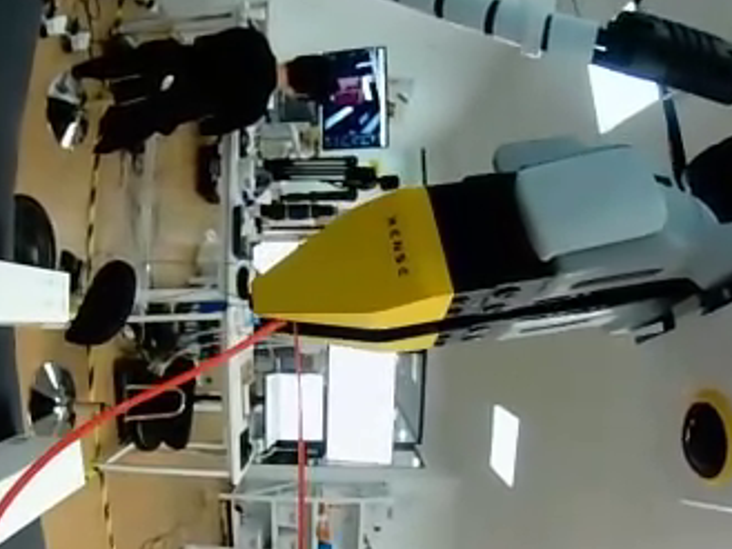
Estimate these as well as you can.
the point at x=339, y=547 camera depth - 14.3 ft
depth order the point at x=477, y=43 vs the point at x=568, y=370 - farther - the point at x=477, y=43
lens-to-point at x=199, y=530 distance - 10.9 ft
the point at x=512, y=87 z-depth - 12.1 ft
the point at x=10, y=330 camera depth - 1.6 ft
